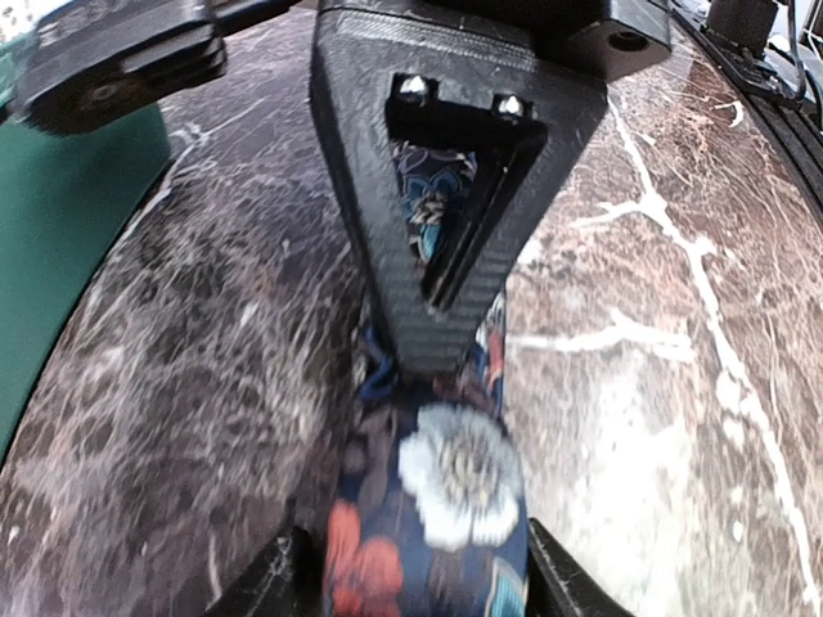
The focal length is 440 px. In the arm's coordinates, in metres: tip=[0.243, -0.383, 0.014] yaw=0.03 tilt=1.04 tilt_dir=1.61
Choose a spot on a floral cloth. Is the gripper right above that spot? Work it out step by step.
Floral cloth: at (427, 521)
Where the gripper would land: (411, 544)
Gap right in the picture ≈ 0.003 m
Gap up in the picture ≈ 0.001 m
Picture right, in the arm's axes = (cos(yaw), sin(yaw)) = (cos(0.03), sin(0.03)) = (1.000, 0.030)
Picture up, in the arm's axes = (-sin(yaw), cos(yaw)) = (-0.030, 1.000)
Move = gap right × picture right + gap up × picture up = 0.003 × (1.000, 0.030) + 0.001 × (-0.030, 1.000) = (0.003, 0.001) m
Target = tip + move = (0.243, -0.383) + (0.003, 0.001) = (0.246, -0.382) m
Distance to move = √(0.003² + 0.001²) = 0.003 m
Lined up (within 0.02 m)? 0.003 < 0.02, so yes
